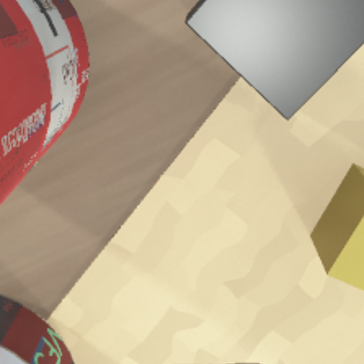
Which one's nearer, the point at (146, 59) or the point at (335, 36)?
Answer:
point at (335, 36)
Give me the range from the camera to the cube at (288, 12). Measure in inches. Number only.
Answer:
5.8
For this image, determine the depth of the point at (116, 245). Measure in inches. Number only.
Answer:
8.3
